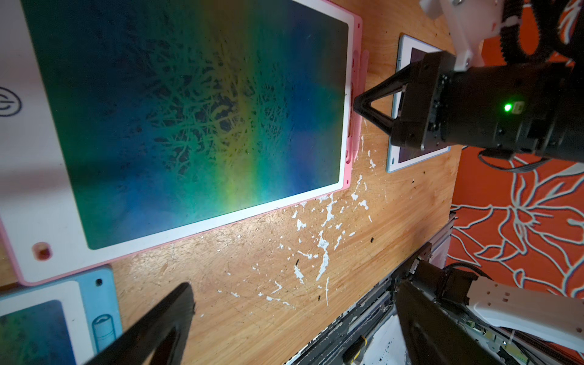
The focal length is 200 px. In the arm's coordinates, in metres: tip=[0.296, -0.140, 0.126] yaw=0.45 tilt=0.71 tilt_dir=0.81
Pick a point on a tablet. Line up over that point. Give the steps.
Tablet: at (175, 109)
Spot straight below the gripper: (217, 217)
Gap right in the picture ≈ -0.022 m
Gap up in the picture ≈ 0.082 m
Picture right, in the arm's axes = (cos(yaw), sin(yaw)) = (cos(0.45), sin(0.45)) = (0.900, 0.435)
Picture up, in the arm's axes = (-sin(yaw), cos(yaw)) = (-0.435, 0.900)
Move = gap right * picture right + gap up * picture up = -0.022 * (0.900, 0.435) + 0.082 * (-0.435, 0.900) = (-0.055, 0.064) m
New position = tip + move = (0.296, -0.140) + (-0.055, 0.064) = (0.241, -0.076) m
Distance to move = sqrt((-0.055)^2 + 0.064^2) = 0.084 m
Lined up before the move (within 0.02 m)? 0.084 >= 0.02, so no
